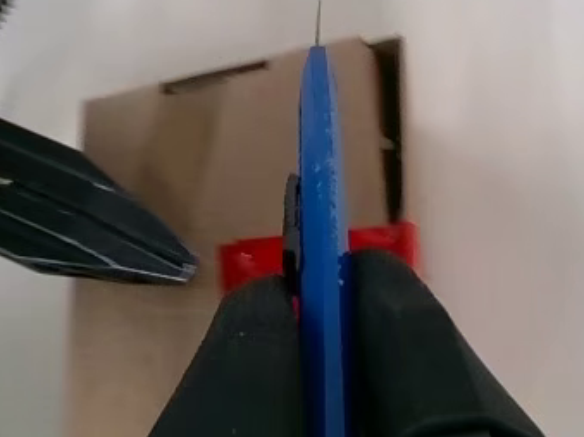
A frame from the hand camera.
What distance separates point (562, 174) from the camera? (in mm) Close to 234 mm.
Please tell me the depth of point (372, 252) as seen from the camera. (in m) About 0.086 m.
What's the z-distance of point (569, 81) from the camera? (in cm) That's 24.4 cm.
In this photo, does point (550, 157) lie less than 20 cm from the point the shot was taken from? No
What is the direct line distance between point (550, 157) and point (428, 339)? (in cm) roughly 18.7 cm
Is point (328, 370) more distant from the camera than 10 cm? No
